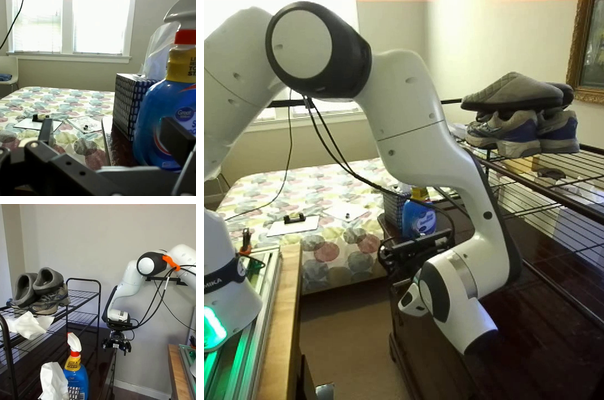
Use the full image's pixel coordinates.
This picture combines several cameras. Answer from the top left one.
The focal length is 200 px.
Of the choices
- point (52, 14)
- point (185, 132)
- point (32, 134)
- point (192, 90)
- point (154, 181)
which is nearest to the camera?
point (154, 181)

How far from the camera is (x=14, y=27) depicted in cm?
301.3

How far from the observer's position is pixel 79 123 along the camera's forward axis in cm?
142.2

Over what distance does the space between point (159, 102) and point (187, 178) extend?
24.0 cm

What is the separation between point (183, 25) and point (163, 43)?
4.37 inches

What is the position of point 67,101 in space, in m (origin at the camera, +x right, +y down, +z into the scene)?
(-0.302, 0.038, 1.920)

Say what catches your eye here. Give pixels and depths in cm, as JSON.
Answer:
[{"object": "bottle", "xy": [150, 108], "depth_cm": 32.5}, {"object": "patterned tissue box", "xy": [126, 103], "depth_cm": 44.3}]

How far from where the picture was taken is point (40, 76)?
3138 millimetres

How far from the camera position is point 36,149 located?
10.8 cm

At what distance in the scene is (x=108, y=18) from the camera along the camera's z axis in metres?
3.04

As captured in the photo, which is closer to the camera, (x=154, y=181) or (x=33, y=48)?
(x=154, y=181)

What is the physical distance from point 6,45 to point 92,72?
1.44 m

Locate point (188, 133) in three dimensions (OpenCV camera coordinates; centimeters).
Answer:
(5.7, 2.3, 13.7)

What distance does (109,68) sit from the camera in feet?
10.30

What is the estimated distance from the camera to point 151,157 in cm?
32.0

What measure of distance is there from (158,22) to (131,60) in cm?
63.4

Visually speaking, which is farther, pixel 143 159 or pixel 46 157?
pixel 143 159

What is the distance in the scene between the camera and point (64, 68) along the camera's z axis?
3.12 m
